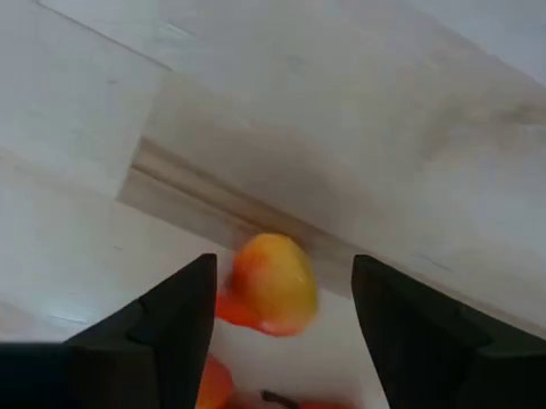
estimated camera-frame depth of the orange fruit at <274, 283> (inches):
4
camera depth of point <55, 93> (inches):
4
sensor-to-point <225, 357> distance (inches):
5
